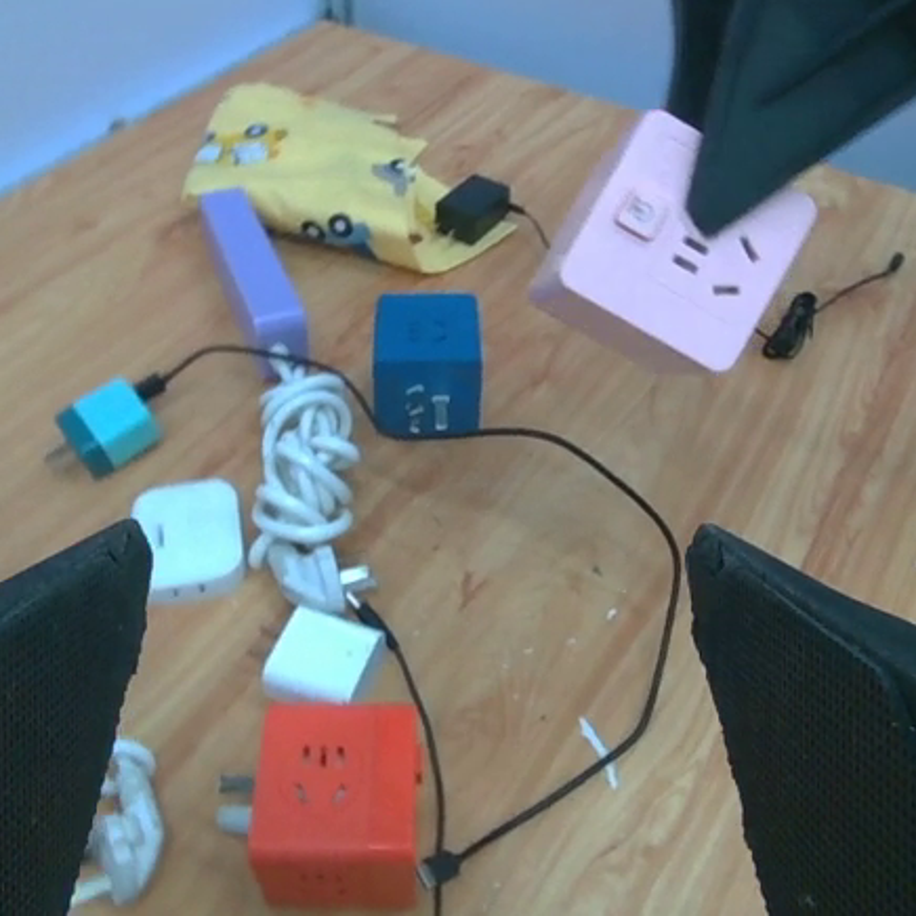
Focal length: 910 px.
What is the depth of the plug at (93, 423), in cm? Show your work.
Real span ≈ 4.3 cm
Endpoints: (80, 400), (119, 465)
Apparent span = sqrt((119 - 80)^2 + (465 - 400)^2) = 76 px
Distance = focal length * real span / apparent span = 910 * 4.3 / 76 = 51.5 cm
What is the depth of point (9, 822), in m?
0.099
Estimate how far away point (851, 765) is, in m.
0.089
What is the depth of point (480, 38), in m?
0.915
